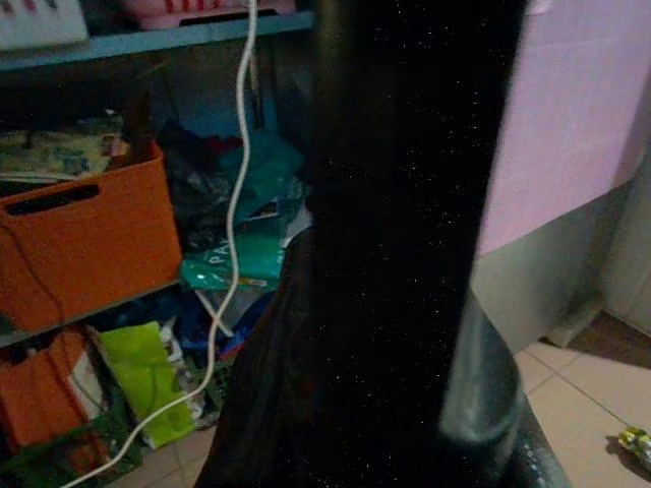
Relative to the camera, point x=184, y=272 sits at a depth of 591 mm.
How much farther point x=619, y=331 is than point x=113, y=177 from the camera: 575 mm.
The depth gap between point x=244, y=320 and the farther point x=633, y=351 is 319 mm.
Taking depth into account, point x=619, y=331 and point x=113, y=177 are 1194 mm apart.
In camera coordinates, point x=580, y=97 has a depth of 590 mm.
